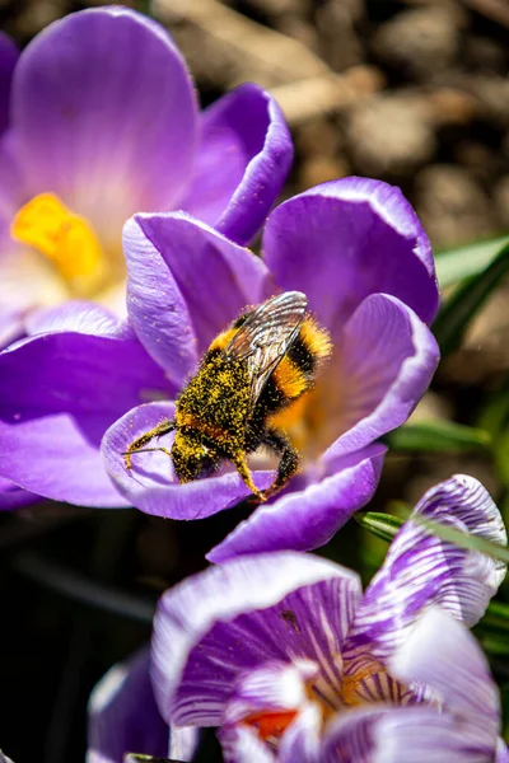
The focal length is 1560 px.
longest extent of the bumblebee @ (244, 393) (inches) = 0.9
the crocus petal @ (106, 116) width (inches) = 0.9
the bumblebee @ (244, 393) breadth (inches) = 0.5
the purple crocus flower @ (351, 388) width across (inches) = 1.7
